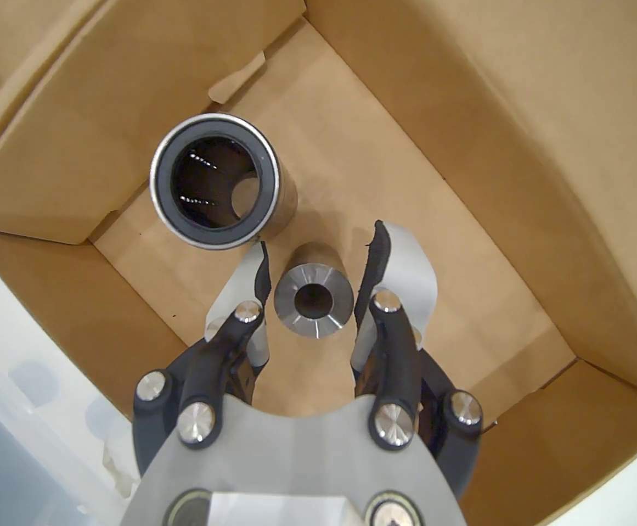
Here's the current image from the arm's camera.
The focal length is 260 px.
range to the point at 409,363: 7.3 cm
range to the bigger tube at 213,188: 13.0 cm
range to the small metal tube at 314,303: 12.6 cm
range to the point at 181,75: 12.0 cm
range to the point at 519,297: 17.2 cm
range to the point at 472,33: 7.8 cm
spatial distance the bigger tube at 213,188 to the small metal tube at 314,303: 7.7 cm
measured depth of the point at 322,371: 18.7 cm
